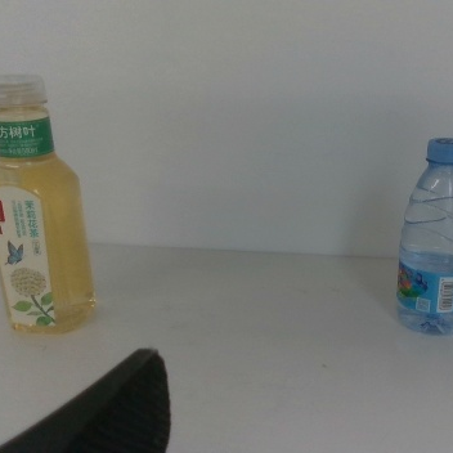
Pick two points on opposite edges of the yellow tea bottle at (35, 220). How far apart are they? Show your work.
True span: about 20.8 cm
Edges: (11, 74), (54, 332)
Span in the image = sqrt((54 - 11)^2 + (332 - 74)^2) = 262 px
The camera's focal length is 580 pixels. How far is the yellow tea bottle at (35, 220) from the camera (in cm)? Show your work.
Distance from the camera = focal length * true span / span in the image = 580 * 20.8 / 262 = 46.0 cm
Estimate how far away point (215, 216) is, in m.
0.665
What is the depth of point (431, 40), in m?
0.569
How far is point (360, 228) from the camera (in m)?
0.654
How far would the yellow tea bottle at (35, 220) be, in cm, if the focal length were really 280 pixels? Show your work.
Distance from the camera = focal length * true span / span in the image = 280 * 20.8 / 262 = 22.2 cm
